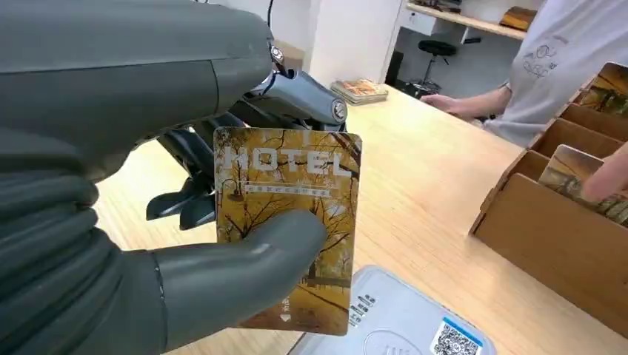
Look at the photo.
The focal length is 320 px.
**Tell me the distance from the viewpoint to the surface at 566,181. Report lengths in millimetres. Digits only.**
198

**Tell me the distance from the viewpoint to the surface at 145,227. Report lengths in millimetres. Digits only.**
212

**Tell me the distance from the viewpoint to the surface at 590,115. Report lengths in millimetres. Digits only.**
252

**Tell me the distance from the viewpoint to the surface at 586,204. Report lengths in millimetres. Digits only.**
197

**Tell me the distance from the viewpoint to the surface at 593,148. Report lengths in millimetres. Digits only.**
245

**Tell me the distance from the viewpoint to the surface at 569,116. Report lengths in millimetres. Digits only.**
262

